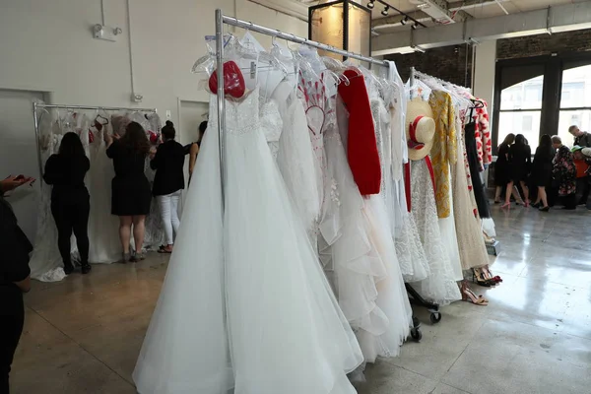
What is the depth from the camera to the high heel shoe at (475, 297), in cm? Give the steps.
Edges: (461, 290), (488, 303)
Real size across the view ≈ 25.4 cm
Size in pixels = sqrt((488 - 461)^2 + (303 - 290)^2) = 30 px
Focal length ≈ 400 px
Depth = focal length * real size / size in pixels = 400 * 25.4 / 30 = 338.7 cm
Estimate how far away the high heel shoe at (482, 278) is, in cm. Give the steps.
Edges: (472, 269), (495, 285)
Real size across the view ≈ 26.1 cm
Size in pixels = sqrt((495 - 472)^2 + (285 - 269)^2) = 28 px
Depth = focal length * real size / size in pixels = 400 * 26.1 / 28 = 372.9 cm
